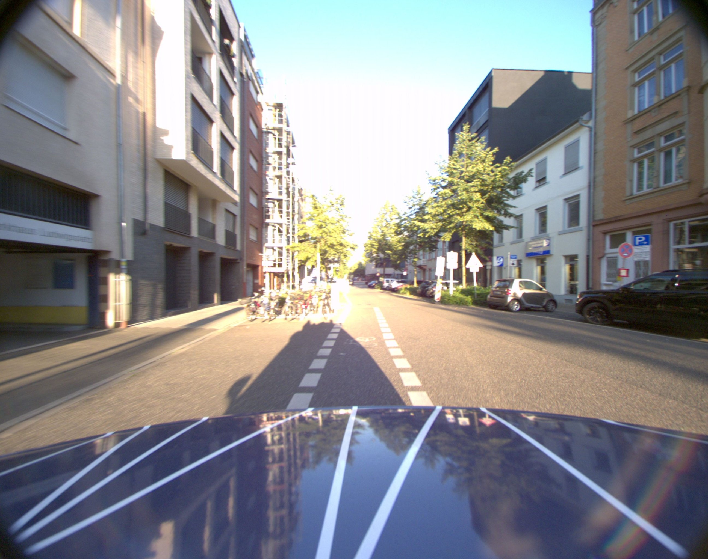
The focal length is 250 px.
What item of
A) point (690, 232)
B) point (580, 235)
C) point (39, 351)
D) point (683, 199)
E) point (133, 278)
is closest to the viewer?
point (39, 351)

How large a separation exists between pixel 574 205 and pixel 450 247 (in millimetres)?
15452

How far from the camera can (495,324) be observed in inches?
339

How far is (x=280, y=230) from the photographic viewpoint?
2303cm

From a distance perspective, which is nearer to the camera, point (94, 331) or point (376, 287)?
point (94, 331)

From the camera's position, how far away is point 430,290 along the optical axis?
19234 mm

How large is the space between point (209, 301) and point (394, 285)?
22547 mm

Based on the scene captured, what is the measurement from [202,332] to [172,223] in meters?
5.14

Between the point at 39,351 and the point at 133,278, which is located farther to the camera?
the point at 133,278

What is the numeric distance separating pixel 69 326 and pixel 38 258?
2.06 meters

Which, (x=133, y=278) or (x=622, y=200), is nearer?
(x=133, y=278)

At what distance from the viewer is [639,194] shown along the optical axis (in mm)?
11329

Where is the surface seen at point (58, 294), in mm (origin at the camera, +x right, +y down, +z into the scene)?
(-8623, 341, 7216)

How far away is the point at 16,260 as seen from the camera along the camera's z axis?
23.4 ft

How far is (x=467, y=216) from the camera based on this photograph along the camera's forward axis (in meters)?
15.5

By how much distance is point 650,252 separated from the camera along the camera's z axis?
11019 millimetres

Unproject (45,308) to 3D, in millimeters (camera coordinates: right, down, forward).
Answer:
(-8995, 750, 7207)

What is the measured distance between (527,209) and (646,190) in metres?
6.92

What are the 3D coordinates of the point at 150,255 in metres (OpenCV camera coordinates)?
(-7.14, -0.94, 8.67)

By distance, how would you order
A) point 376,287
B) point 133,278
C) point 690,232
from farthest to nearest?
point 376,287
point 690,232
point 133,278

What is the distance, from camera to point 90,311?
7.11 metres

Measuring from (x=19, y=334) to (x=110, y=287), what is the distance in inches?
94.8

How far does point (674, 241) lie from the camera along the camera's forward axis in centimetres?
1023
